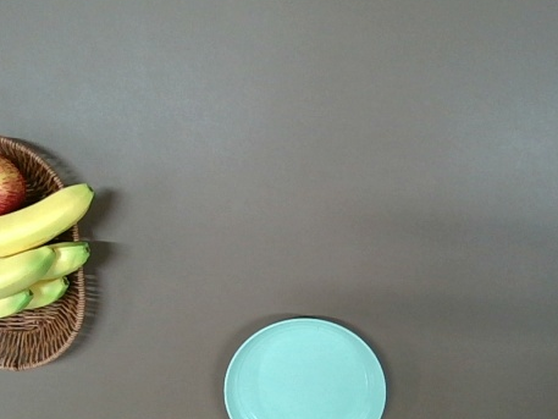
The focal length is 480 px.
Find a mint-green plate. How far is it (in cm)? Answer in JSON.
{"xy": [304, 381], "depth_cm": 60.1}
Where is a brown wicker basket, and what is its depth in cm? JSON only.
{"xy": [25, 341], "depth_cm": 59.3}
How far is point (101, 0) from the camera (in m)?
0.502
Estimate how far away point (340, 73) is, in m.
0.512
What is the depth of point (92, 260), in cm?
57.8
